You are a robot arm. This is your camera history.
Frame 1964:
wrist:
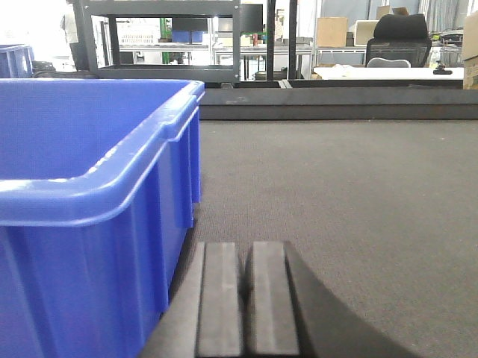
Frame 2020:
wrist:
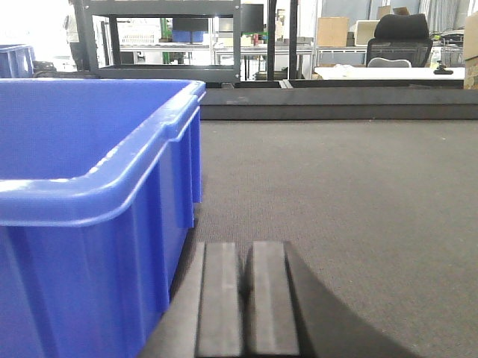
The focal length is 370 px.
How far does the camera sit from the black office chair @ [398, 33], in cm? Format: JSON {"result_cm": 300.4}
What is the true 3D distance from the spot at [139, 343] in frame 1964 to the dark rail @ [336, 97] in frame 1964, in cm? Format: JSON {"result_cm": 86.4}
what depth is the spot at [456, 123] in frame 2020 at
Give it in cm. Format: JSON {"result_cm": 95.3}
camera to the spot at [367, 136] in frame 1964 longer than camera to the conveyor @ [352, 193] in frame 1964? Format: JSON {"result": true}
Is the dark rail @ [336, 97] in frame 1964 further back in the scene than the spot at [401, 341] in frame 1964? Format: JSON {"result": true}
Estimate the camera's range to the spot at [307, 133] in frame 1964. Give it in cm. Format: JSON {"result_cm": 88.2}
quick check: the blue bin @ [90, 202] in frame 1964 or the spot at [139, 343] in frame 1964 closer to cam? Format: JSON {"result": "blue bin @ [90, 202] in frame 1964"}
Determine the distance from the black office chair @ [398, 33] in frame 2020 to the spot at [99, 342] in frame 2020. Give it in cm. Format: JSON {"result_cm": 333.1}
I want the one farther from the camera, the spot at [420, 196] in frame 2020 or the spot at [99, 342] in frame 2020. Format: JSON {"result": "spot at [420, 196] in frame 2020"}
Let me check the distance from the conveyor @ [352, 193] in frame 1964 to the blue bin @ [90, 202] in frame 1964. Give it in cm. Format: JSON {"result_cm": 46.7}
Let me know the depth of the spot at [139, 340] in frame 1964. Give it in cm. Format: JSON {"result_cm": 23.2}
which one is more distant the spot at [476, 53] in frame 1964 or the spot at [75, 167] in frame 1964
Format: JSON {"result": "spot at [476, 53] in frame 1964"}
